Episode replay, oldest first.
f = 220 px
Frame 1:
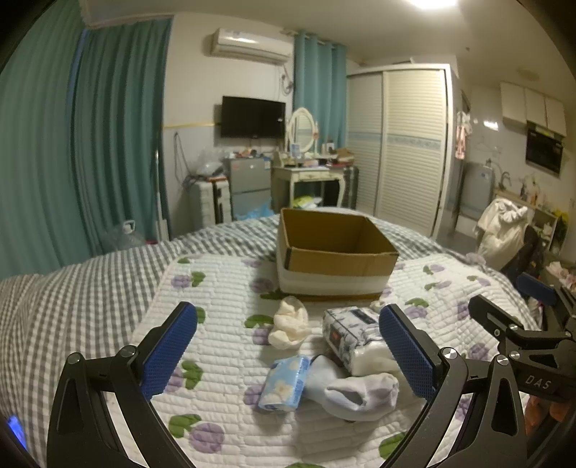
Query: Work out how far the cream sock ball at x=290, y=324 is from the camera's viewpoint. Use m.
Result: approx. 0.298 m
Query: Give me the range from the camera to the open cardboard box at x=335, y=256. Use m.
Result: approx. 0.355 m
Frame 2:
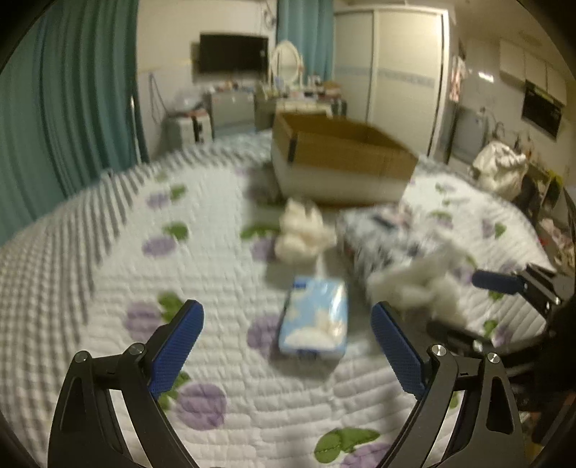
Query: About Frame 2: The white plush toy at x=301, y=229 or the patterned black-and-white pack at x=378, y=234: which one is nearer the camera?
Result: the patterned black-and-white pack
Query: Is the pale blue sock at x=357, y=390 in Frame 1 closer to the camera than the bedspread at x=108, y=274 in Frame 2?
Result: yes
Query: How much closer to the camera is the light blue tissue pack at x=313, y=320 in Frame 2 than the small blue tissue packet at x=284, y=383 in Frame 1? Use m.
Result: 0.049 m
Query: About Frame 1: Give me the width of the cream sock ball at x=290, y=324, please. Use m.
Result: approx. 0.056 m
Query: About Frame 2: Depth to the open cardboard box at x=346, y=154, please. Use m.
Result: approx. 0.269 m
